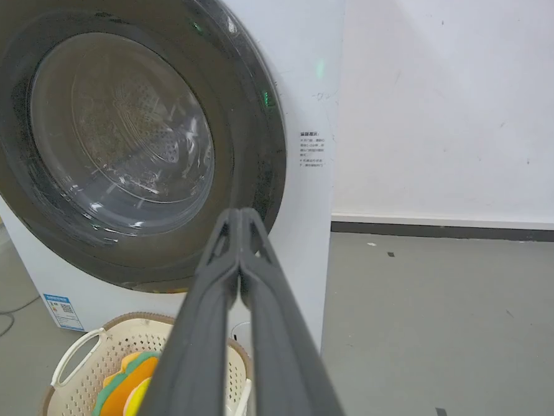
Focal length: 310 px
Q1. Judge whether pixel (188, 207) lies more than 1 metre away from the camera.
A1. no

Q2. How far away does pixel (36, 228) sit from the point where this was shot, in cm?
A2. Approximately 47.0 centimetres.

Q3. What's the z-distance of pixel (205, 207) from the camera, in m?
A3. About 0.441 metres from the camera.

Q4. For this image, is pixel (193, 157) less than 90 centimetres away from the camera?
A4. yes

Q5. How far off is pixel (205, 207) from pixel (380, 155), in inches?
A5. 24.7 inches

